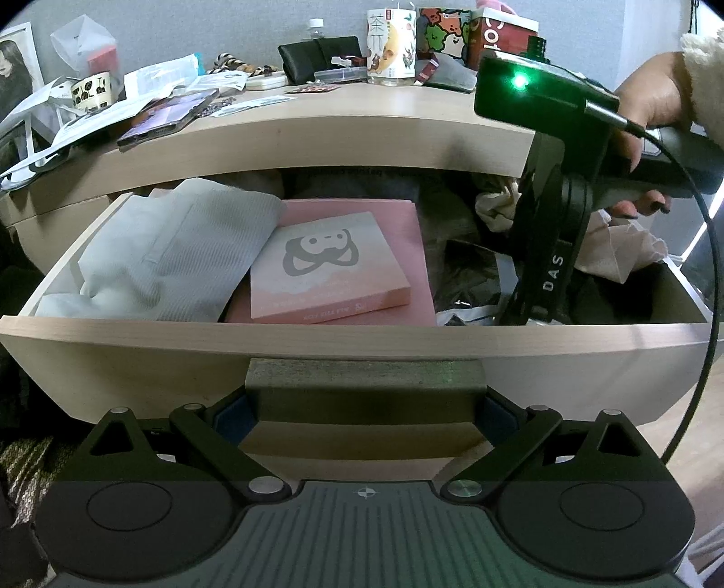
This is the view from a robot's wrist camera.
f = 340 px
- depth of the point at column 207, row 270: 20.1 centimetres.
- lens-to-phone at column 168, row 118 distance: 24.0 centimetres.
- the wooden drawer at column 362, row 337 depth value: 12.2 centimetres.
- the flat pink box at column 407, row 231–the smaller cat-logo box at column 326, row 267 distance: 8.7 centimetres.
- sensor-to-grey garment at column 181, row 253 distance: 20.5 centimetres.
